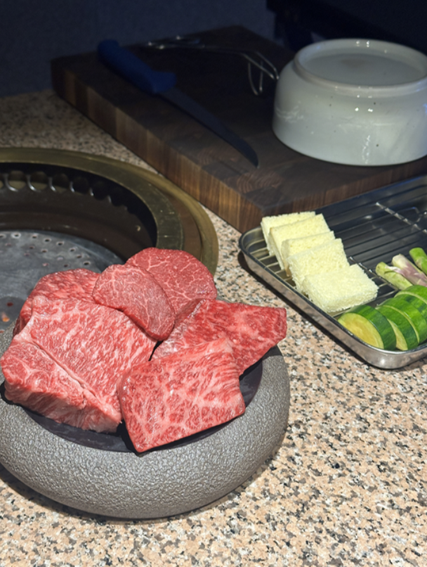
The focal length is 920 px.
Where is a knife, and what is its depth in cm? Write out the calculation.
Location: (167, 92)
Edges: (99, 44), (257, 158)
Apparent size = sqrt((257 - 99)**2 + (158 - 44)**2) = 195 px
True size ~ 23.9 cm
Distance from the camera = focal length * true size / apparent size = 920 * 23.9 / 195 = 112.8 cm
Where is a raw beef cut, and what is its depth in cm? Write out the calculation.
Location: (232, 326)
Edges: (158, 345), (285, 326)
Apparent size = sqrt((285 - 158)**2 + (345 - 326)**2) = 128 px
True size ~ 10.1 cm
Distance from the camera = focal length * true size / apparent size = 920 * 10.1 / 128 = 72.6 cm
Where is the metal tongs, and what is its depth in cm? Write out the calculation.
Location: (243, 53)
Edges: (148, 42), (277, 75)
Apparent size = sqrt((277 - 148)**2 + (75 - 42)**2) = 133 px
True size ~ 17.8 cm
Distance from the camera = focal length * true size / apparent size = 920 * 17.8 / 133 = 123.1 cm
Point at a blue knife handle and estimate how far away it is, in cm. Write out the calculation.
Location: (134, 68)
Edges: (98, 45), (169, 89)
Apparent size = sqrt((169 - 98)**2 + (89 - 45)**2) = 84 px
True size ~ 10.3 cm
Distance from the camera = focal length * true size / apparent size = 920 * 10.3 / 84 = 112.8 cm
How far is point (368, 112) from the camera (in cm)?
97.8
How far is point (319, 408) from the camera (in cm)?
78.9
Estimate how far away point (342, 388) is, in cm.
80.7
